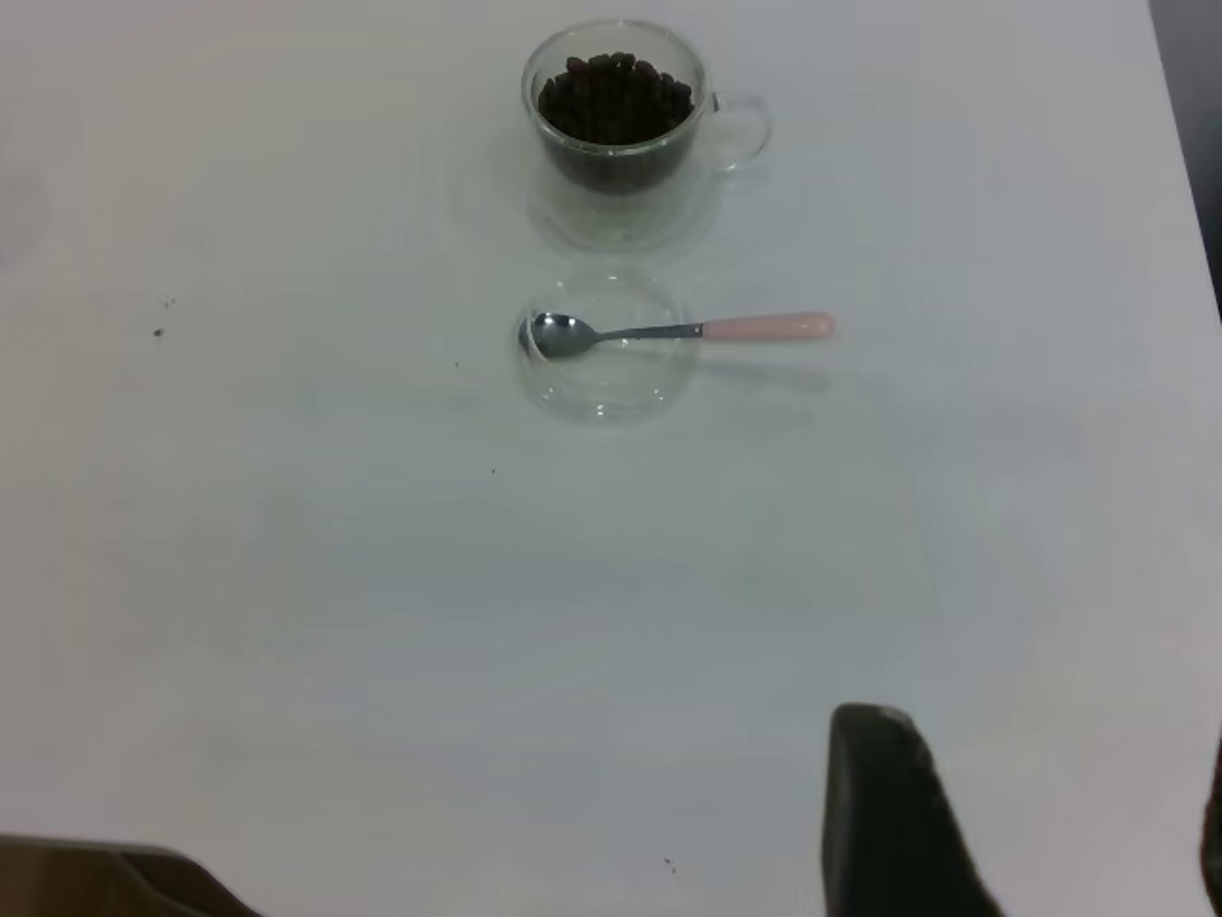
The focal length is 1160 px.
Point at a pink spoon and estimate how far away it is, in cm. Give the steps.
Location: (562, 335)
Edges: (520, 336), (831, 334)
Apparent size = sqrt((831 - 520)^2 + (336 - 334)^2) = 311 px
True size: about 14.7 cm
Distance from the camera = focal length * true size / apparent size = 1160 * 14.7 / 311 = 54.8 cm
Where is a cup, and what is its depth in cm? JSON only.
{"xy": [600, 167], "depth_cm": 52.7}
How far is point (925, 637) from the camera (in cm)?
48.1
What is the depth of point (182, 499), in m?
0.52
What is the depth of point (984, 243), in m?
0.58
